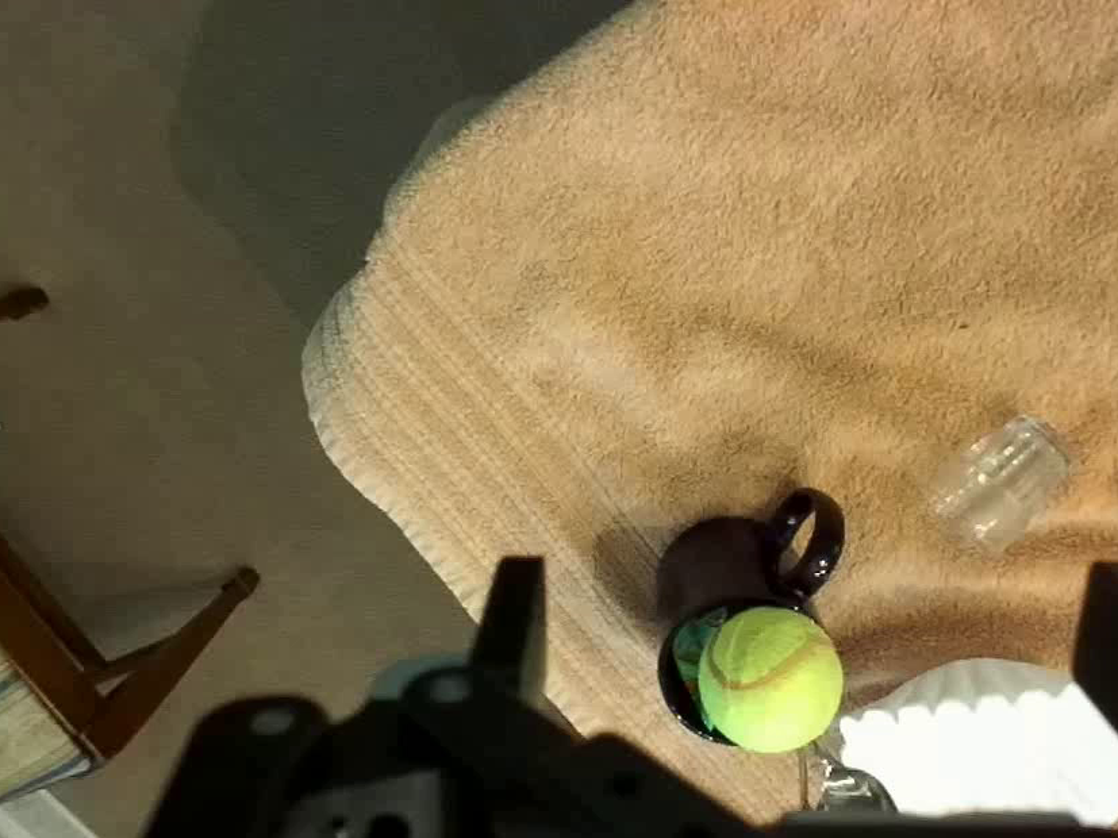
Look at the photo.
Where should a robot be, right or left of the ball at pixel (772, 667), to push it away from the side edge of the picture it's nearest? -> right
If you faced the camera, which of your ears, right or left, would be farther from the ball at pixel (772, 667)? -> right
